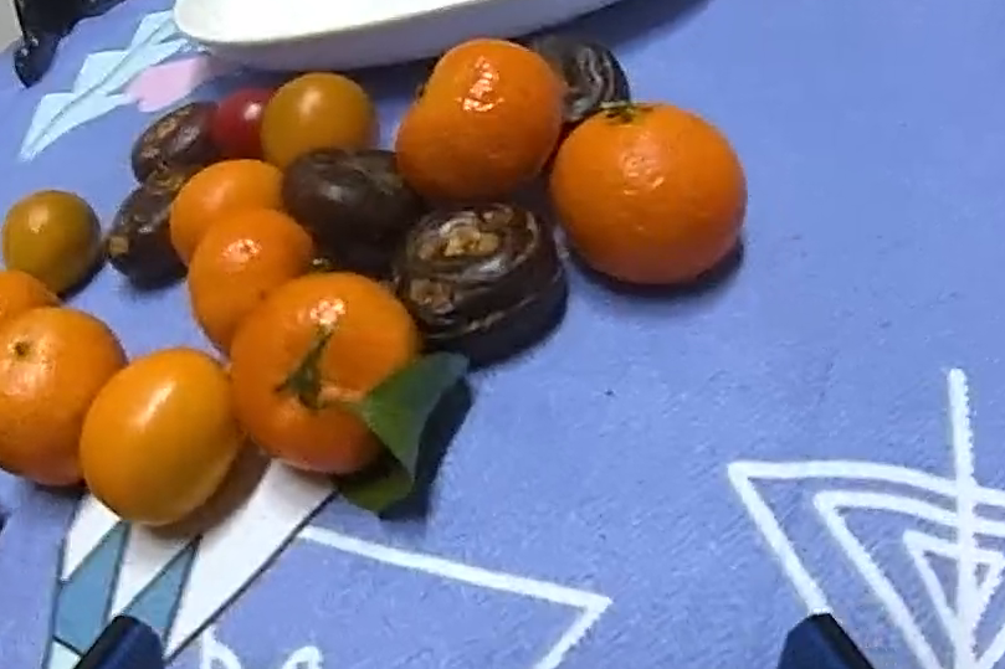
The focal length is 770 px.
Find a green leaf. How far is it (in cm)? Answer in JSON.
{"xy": [418, 406], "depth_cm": 14.5}
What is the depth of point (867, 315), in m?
0.153
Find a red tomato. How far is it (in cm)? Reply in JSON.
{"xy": [237, 114], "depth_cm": 23.7}
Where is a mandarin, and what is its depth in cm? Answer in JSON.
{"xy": [645, 183], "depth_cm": 15.3}
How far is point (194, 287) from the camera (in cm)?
17.2
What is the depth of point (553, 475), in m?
0.151
